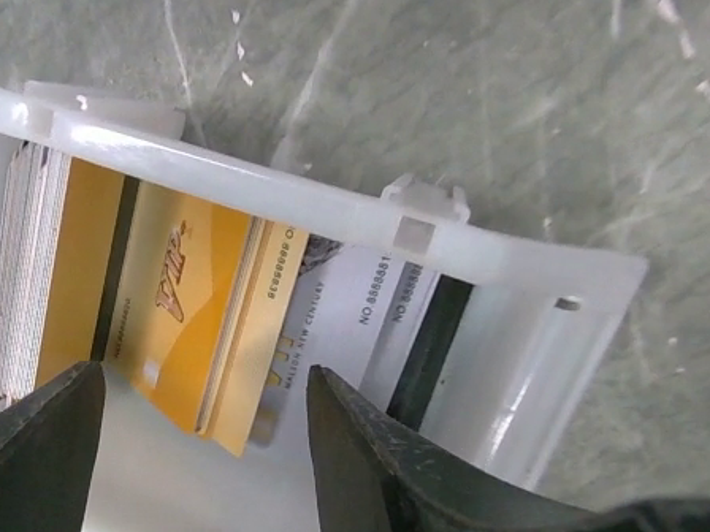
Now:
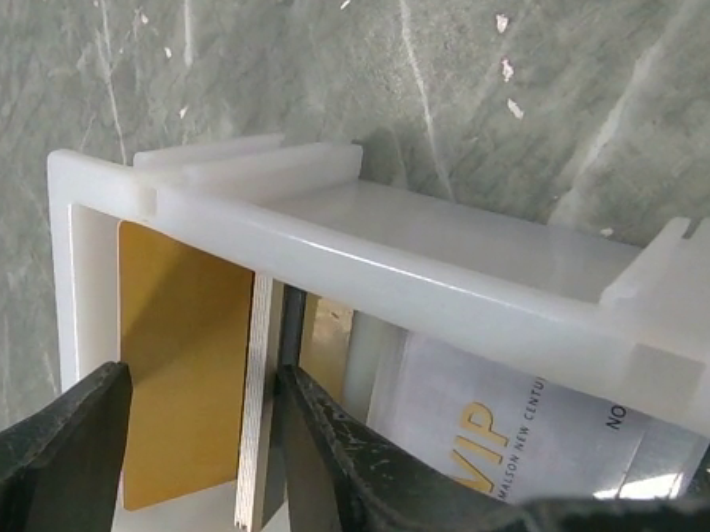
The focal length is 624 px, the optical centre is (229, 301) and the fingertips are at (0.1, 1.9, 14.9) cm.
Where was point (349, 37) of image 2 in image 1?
[124, 17]
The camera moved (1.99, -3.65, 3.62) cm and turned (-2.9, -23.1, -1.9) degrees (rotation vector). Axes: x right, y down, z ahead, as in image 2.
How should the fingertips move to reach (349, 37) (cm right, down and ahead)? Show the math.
In image 1: (124, 17)
Lens distortion: small
Corrected for the turn = (124, 17) rotated by (2.9, 23.1, 1.9) degrees = (391, -27)
Disparity in y = -27 - 37 = -64 px
Pixels from centre = -27 - 301 = -328 px
Depth = (focal length * move down - pixels from centre * move ahead) / disparity = (624 * (-3.65) - (-328) * 3.62) / (-64) = (-2277.6 - (-1187.36)) / (-64) = -1090.24 / (-64) = 17.0 cm
Right of the camera = (x - centre x) * depth / focal length = (349 - 229) * 17.0 / 624 = 3.3 cm
Down from the camera = (y - centre y) * depth / focal length = (37 - 301) * 17.0 / 624 = -7.2 cm
From the fingertips = (right, down, depth) - fingertips = (3.3, -7.2, 17.0) - (0.1, 1.9, 14.9) = (3.2, -9.1, 2.1) cm
Between the fingers? no
